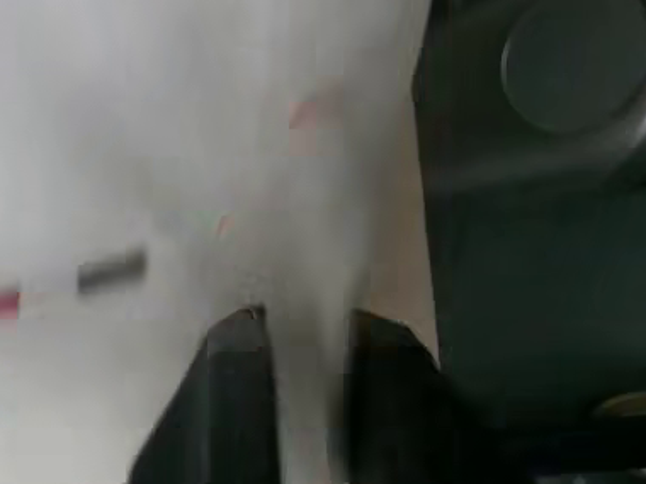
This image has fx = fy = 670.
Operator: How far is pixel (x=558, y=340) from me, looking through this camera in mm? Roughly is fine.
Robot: 909
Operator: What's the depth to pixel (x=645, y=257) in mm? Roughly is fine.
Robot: 919
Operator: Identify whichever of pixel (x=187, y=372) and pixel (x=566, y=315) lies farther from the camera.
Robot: pixel (x=566, y=315)
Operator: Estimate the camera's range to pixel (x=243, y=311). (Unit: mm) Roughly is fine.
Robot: 82
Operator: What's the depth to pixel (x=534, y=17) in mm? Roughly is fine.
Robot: 298
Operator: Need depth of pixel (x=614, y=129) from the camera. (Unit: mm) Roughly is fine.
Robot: 287
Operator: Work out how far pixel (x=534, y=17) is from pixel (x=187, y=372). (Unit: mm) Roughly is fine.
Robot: 268
